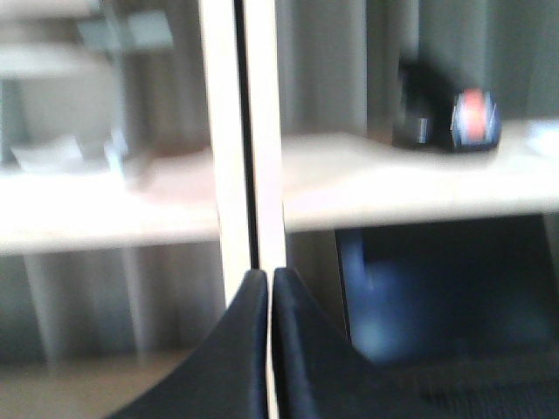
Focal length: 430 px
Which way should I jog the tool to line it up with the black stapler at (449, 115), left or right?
Right, no doubt.
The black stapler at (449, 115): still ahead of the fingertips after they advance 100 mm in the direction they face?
Yes
